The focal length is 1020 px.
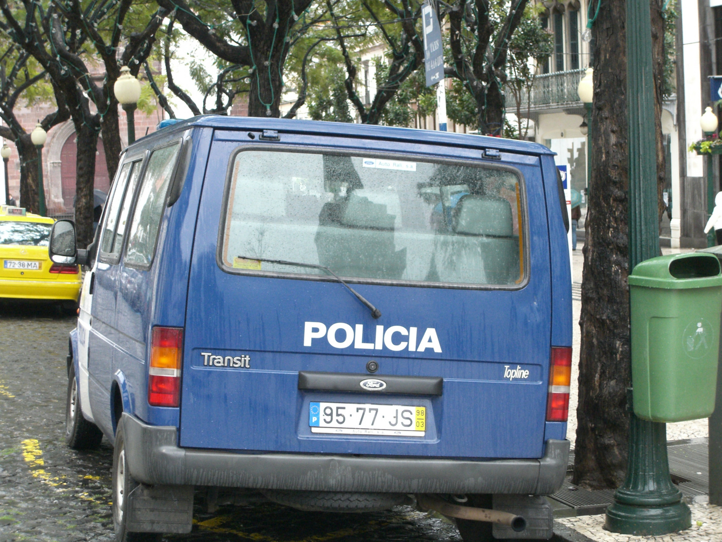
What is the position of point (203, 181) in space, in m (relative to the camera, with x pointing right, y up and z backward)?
(-0.61, 0.35, -3.98)

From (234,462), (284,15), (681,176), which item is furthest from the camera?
(681,176)

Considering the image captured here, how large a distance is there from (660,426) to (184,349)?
8.04ft

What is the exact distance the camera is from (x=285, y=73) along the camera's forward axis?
3064 centimetres

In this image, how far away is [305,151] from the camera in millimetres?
4109

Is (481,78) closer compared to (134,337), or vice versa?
(134,337)

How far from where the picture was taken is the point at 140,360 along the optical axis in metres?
4.09

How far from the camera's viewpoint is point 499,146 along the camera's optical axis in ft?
14.1

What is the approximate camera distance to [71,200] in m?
50.4

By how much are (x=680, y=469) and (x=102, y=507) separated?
11.0 feet

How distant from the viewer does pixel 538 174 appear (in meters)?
4.33

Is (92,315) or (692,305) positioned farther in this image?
(92,315)

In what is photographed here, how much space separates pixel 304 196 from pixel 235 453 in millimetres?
1054

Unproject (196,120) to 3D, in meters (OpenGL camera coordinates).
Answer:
(-0.66, 0.60, -4.08)

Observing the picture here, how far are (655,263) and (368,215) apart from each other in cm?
147

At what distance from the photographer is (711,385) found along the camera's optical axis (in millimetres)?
4750

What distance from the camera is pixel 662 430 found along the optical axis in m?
4.99

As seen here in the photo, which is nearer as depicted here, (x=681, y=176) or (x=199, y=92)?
(x=681, y=176)

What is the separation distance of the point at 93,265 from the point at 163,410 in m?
2.17

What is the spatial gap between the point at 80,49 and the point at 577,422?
2449 centimetres

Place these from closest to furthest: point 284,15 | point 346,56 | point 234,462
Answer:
point 234,462
point 284,15
point 346,56

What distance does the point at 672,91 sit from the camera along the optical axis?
2958cm

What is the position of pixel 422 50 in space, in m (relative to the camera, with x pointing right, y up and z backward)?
(1.16, 4.16, -19.23)
